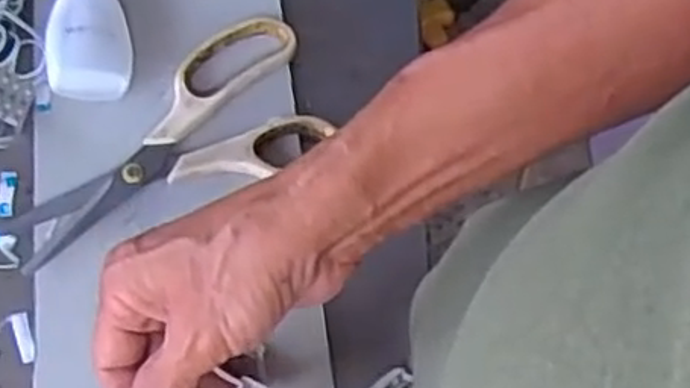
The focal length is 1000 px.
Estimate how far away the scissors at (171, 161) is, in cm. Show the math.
Opposite edges: (25, 262), (334, 130)
Actual span across the view ≈ 17.5 cm
Span in the image = √((334 - 25)² + (262 - 130)²) = 336 px
Depth = focal length · actual span / span in the image = 1000 · 17.5 / 336 = 52.1 cm
